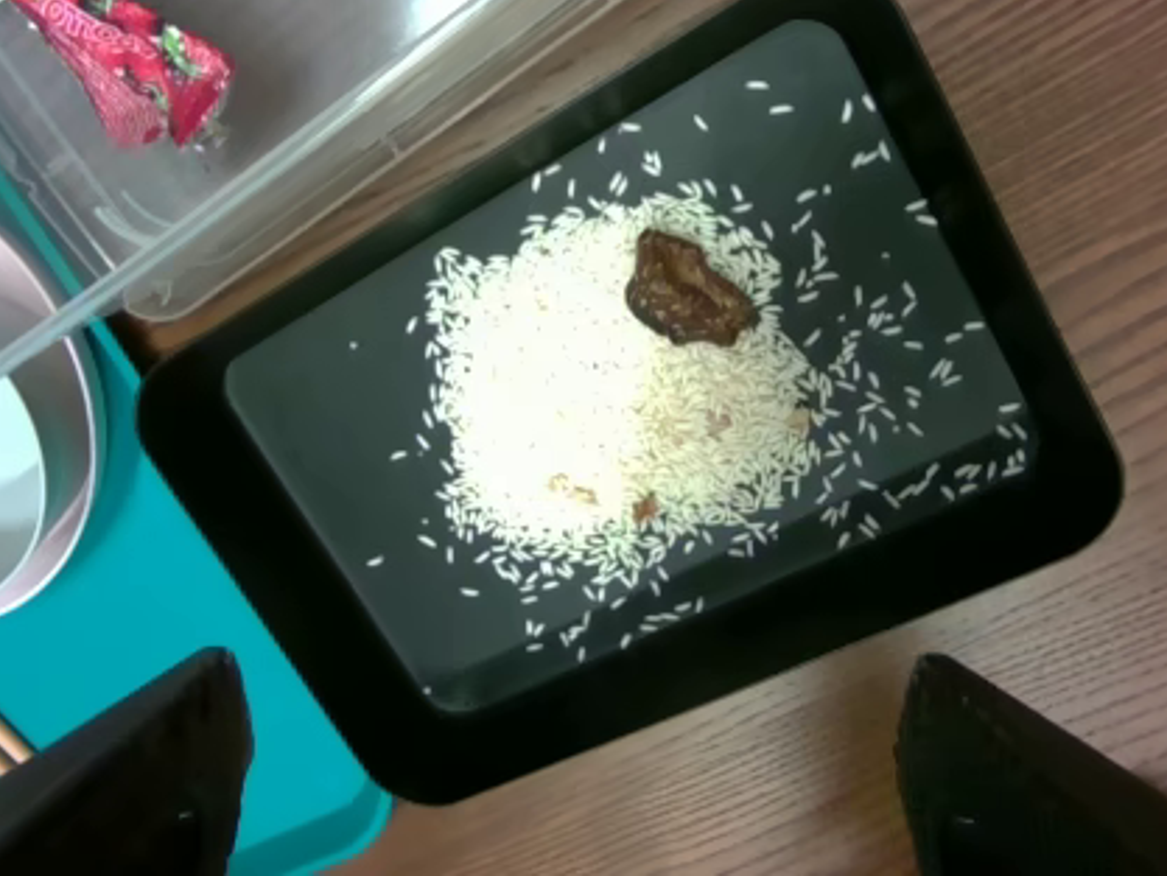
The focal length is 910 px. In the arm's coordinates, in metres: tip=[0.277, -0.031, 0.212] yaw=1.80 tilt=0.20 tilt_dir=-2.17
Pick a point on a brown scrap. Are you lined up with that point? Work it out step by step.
Brown scrap: pixel (692, 284)
Spot straight below the gripper: (658, 312)
Offset right in the picture ≈ 0.010 m
Offset up in the picture ≈ 0.007 m
Picture right, in the arm's axes = (cos(yaw), sin(yaw)) = (cos(1.80), sin(1.80)) = (-0.227, 0.974)
Picture up, in the arm's axes = (-sin(yaw), cos(yaw)) = (-0.974, -0.227)
Move = offset right × picture right + offset up × picture up = 0.010 × (-0.227, 0.974) + 0.007 × (-0.974, -0.227) = (-0.009, 0.008) m
Goal = tip + move = (0.277, -0.031) + (-0.009, 0.008) = (0.268, -0.023) m
Distance to move = √((-0.009)² + 0.008²) = 0.012 m
Lined up (within 0.02 m)? 0.012 < 0.02, so yes
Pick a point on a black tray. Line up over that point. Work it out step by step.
Black tray: pixel (997, 474)
Spot straight below the gripper: (658, 312)
Offset right in the picture ≈ 0.113 m
Offset up in the picture ≈ -0.056 m
Picture right, in the arm's axes = (cos(yaw), sin(yaw)) = (cos(1.80), sin(1.80)) = (-0.227, 0.974)
Picture up, in the arm's axes = (-sin(yaw), cos(yaw)) = (-0.974, -0.227)
Move = offset right × picture right + offset up × picture up = 0.113 × (-0.227, 0.974) + (-0.056) × (-0.974, -0.227) = (0.029, 0.123) m
Goal = tip + move = (0.277, -0.031) + (0.029, 0.123) = (0.306, 0.092) m
Distance to move = √(0.029² + 0.123²) = 0.126 m
Lined up already (within 0.02 m)? 0.126 ≥ 0.02, so no
